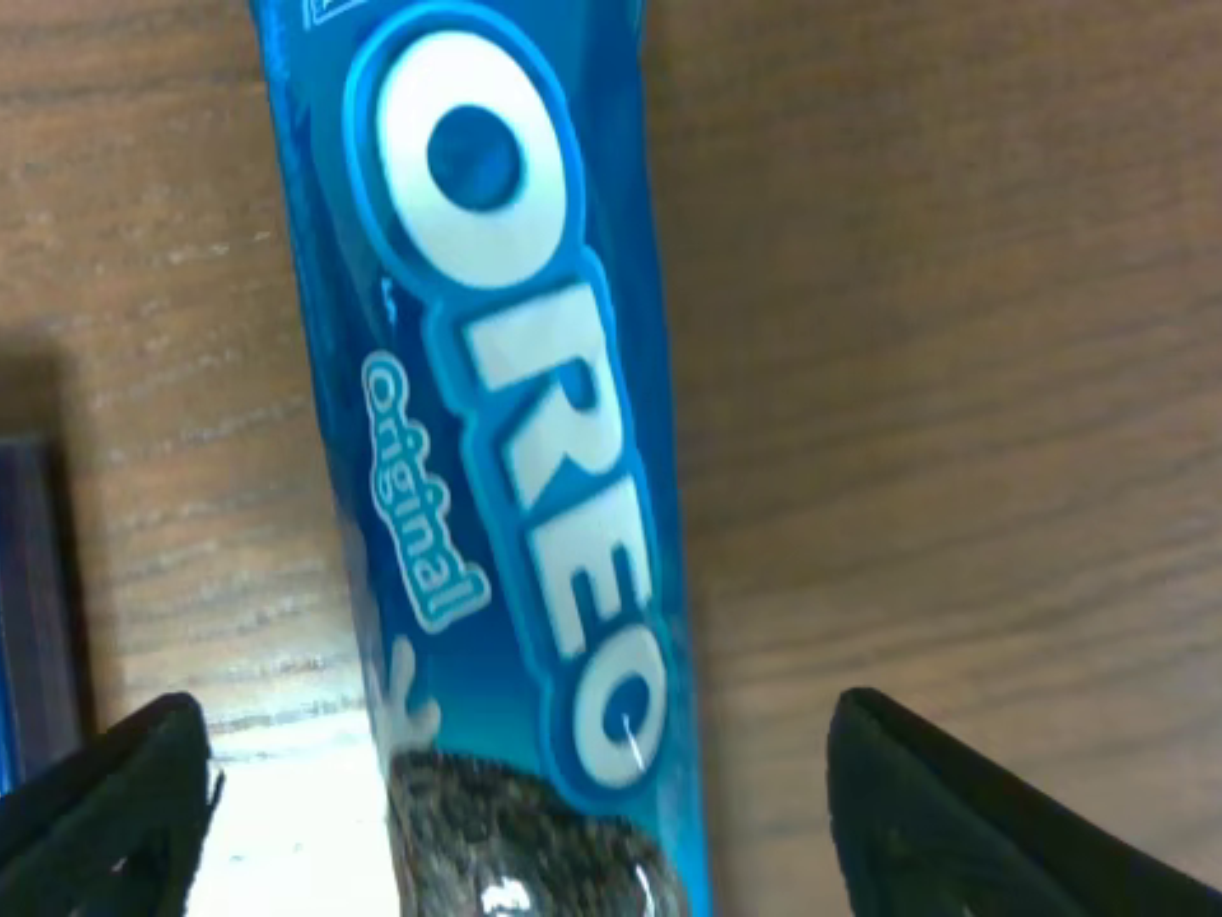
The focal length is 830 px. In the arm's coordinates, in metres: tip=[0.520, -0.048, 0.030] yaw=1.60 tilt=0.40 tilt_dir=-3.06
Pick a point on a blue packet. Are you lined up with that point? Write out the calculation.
Blue packet: pixel (454, 105)
Going straight down, the gripper lands at: (504, 757)
Gap right in the image ≈ -0.006 m
Gap up in the image ≈ 0.074 m
Image right, in the arm's axes = (cos(yaw), sin(yaw)) = (cos(1.60), sin(1.60)) = (-0.029, 1.000)
Image up, in the arm's axes = (-sin(yaw), cos(yaw)) = (-1.000, -0.029)
Move = gap right × image right + gap up × image up = -0.006 × (-0.029, 1.000) + 0.074 × (-1.000, -0.029) = (-0.074, -0.008) m
Target = tip + move = (0.520, -0.048) + (-0.074, -0.008) = (0.446, -0.056) m
Distance to move = √((-0.074)² + (-0.008)²) = 0.074 m
Lined up (within 0.02 m)? 0.074 ≥ 0.02, so no
